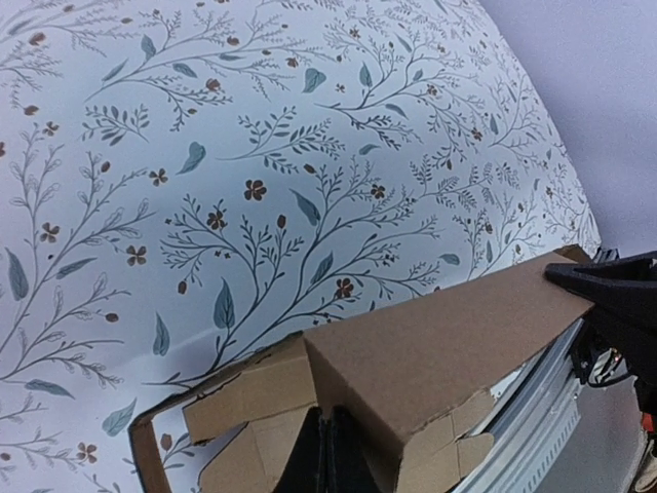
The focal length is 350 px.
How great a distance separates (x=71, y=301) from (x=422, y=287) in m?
0.27

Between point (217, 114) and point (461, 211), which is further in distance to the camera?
point (461, 211)

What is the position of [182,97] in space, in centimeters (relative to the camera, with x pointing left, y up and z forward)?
(10.7, 10.8, 23.3)

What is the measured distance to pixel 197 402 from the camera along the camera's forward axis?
18.3 centimetres

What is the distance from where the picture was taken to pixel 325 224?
0.26m

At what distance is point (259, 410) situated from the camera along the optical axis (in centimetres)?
20.0

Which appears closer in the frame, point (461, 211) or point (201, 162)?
point (201, 162)

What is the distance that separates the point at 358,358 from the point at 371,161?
0.23 m

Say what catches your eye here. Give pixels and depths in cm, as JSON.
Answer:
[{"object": "cardboard box", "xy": [441, 339], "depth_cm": 10.2}, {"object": "table", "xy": [205, 154], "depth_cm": 23.2}]

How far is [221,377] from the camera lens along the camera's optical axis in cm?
20.5

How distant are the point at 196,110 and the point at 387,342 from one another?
0.715ft

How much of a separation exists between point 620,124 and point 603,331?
1.795ft

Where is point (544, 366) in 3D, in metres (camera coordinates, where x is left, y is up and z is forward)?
(-0.270, -0.154, 0.355)

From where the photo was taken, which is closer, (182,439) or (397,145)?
(182,439)

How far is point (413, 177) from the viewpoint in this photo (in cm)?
31.1

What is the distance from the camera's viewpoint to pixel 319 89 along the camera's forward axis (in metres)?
0.29

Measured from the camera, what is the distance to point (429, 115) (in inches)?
13.51

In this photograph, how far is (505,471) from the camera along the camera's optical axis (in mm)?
290
